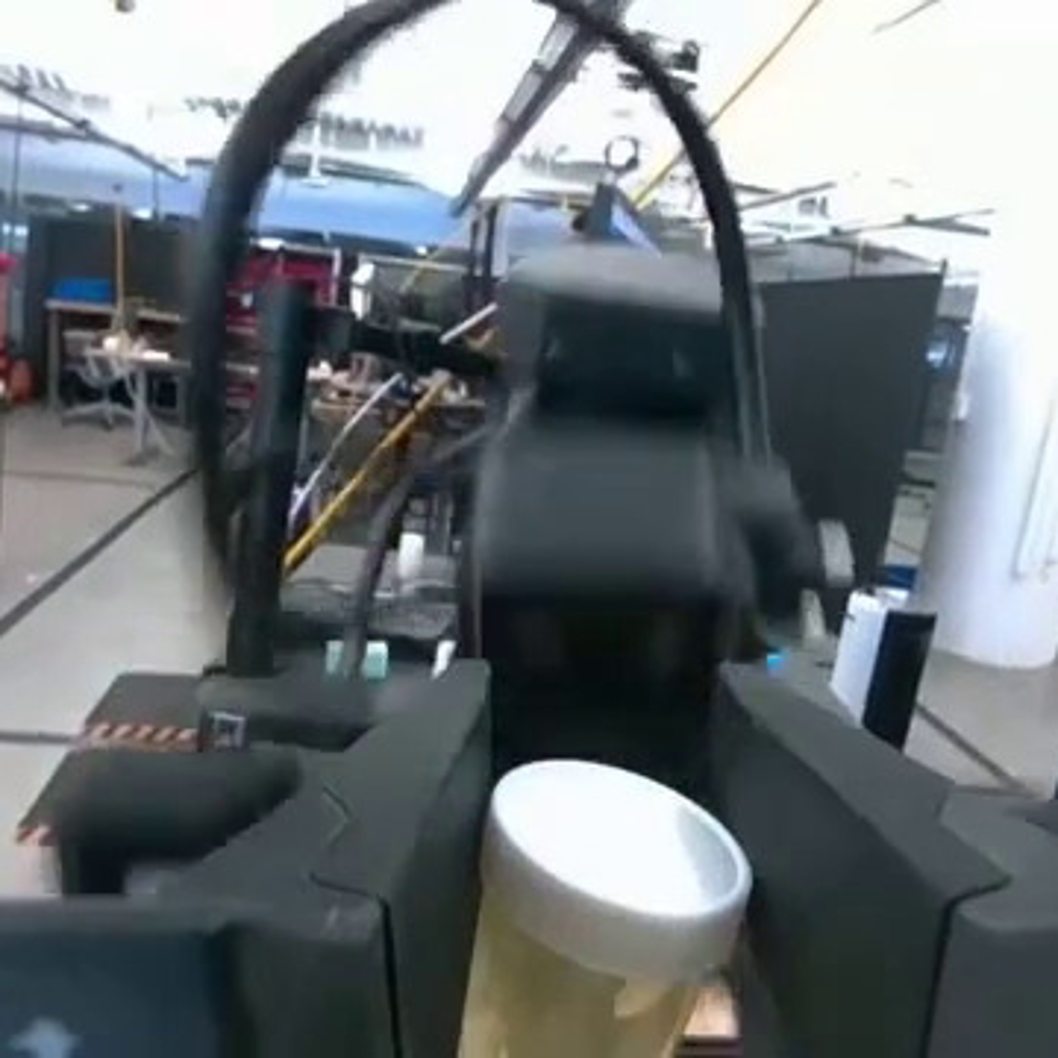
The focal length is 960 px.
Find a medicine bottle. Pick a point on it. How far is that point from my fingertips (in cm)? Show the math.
Where the fingertips would meet: pixel (605, 704), depth ≈ 11.0 cm
Medicine bottle: pixel (598, 894), depth ≈ 8.4 cm
Ahead = object depth - fingertip depth = 8.4 - 11.0 = -2.6 cm
Right of the fingertips ≈ -0.3 cm
Down from the fingertips ≈ 1.2 cm
Total distance = √(ahead² + right² + down²) = √((-2.6)² + (-0.3)² + 1.2²) = 2.9 cm
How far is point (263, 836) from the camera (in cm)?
6.6
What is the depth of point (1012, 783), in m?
3.11
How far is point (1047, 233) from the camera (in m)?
4.00
